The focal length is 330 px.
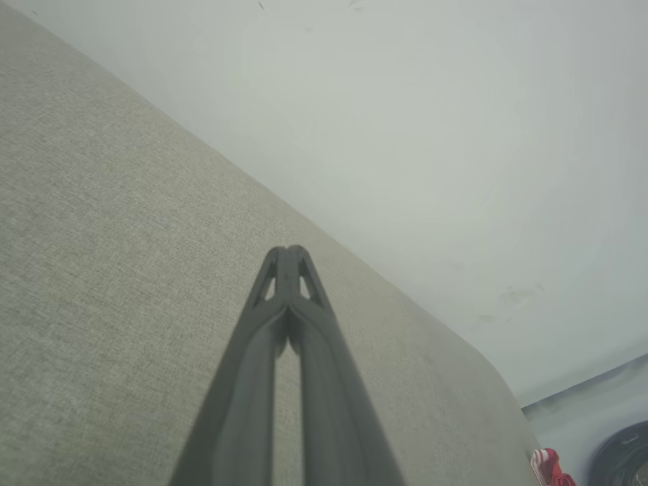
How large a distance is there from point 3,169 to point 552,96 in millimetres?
739

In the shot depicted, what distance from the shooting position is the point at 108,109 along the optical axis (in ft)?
1.004

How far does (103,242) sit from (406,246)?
636 mm

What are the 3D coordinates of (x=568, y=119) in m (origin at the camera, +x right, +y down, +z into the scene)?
(0.436, -0.221, 0.598)

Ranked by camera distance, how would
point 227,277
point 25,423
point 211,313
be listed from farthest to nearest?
point 227,277, point 211,313, point 25,423

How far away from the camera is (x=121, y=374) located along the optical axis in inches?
6.65

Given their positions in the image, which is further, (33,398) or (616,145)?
(616,145)

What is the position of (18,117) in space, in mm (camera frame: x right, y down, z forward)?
(-226, -93, 218)

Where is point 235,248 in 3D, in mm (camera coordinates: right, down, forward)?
(-82, 4, 303)

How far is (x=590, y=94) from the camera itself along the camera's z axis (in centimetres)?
57.4

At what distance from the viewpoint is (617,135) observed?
2.037 ft

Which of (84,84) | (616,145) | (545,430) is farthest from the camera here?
(545,430)

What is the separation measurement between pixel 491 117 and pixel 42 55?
647 millimetres

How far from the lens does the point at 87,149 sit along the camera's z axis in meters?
0.246

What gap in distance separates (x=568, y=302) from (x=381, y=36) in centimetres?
80.8

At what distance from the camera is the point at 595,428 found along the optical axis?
104.3 cm

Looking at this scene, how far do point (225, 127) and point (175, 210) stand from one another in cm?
34.9

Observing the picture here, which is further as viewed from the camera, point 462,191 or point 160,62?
point 462,191

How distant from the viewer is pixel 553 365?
1.045m

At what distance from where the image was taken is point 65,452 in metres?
0.135

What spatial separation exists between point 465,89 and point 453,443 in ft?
1.704

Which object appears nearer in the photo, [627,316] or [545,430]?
[627,316]

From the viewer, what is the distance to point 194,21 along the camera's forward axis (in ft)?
1.559
